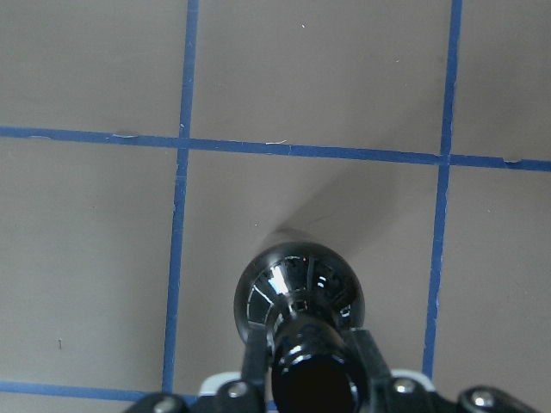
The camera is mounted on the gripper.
The distance between the lens and the spot at pixel (21, 203) is 36.8 cm.
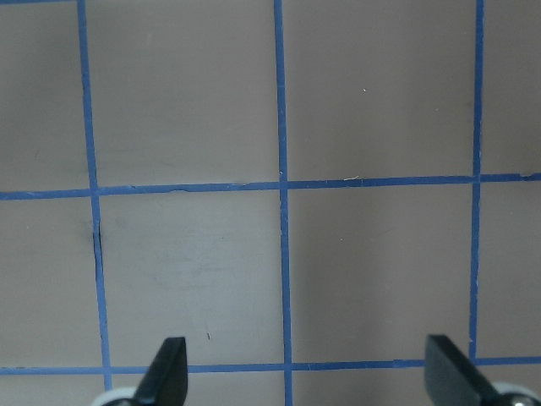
The distance between the lens and the spot at pixel (351, 156) is 48.6 cm.
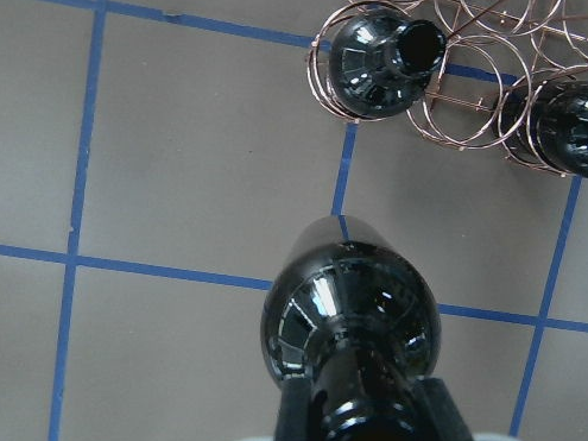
The distance between the lens and the spot at pixel (387, 80) is 33.6 cm.
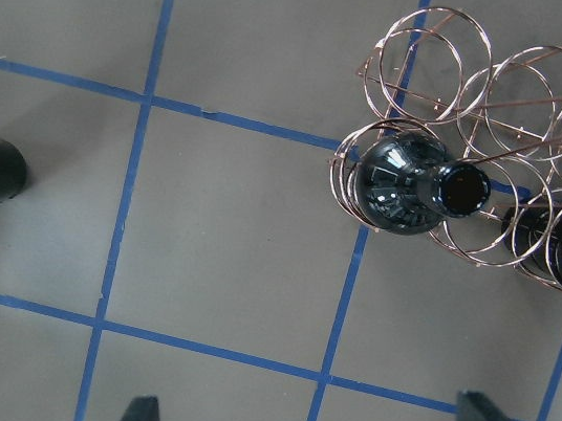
The distance between the lens and the spot at pixel (11, 346) is 50.6 cm.
